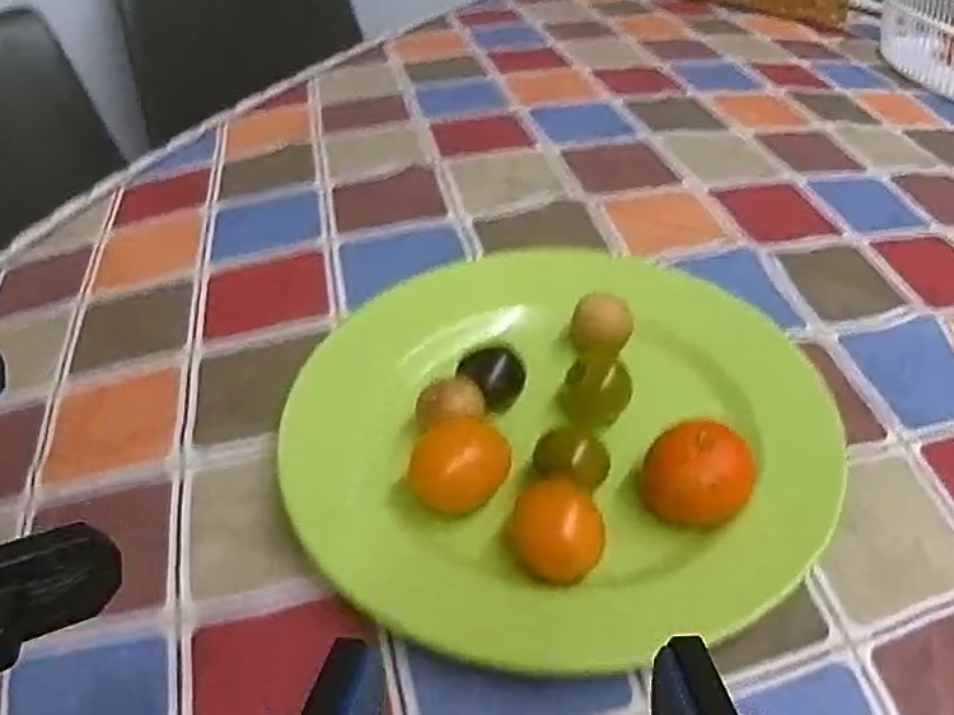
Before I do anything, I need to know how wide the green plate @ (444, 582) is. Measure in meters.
It's about 0.215 m across.
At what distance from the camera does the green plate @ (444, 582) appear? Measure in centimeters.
Close to 25.6 cm.
